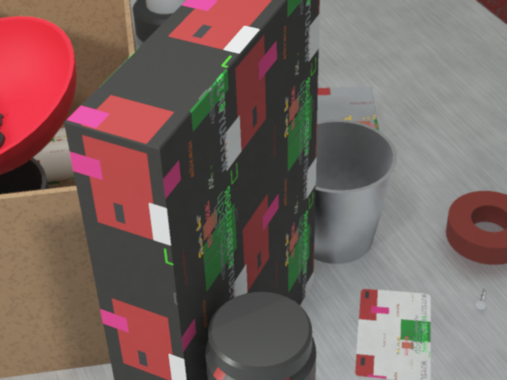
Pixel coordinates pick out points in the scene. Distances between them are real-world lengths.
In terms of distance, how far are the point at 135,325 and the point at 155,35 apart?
163 millimetres

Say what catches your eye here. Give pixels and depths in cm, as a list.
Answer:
- card (394, 336): 72.0 cm

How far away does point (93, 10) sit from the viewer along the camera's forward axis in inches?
33.40

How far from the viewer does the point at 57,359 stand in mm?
696

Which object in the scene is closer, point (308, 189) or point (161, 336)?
point (161, 336)

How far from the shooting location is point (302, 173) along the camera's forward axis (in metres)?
0.658

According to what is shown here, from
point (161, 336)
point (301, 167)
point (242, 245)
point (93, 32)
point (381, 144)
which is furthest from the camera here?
point (93, 32)

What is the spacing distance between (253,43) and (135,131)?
3.82 inches

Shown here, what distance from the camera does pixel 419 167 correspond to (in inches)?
34.13

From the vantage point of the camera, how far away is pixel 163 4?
1.003m

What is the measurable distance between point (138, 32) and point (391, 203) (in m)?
0.360

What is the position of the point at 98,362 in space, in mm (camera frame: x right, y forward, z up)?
(-114, 706, -127)

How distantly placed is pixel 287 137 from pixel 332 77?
0.381m

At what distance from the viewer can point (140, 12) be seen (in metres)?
1.015

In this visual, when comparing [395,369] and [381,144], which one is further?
[381,144]

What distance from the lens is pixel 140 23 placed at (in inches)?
39.90

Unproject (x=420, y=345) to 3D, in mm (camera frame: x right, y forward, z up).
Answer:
(123, 712, -115)

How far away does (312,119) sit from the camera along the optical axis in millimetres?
647
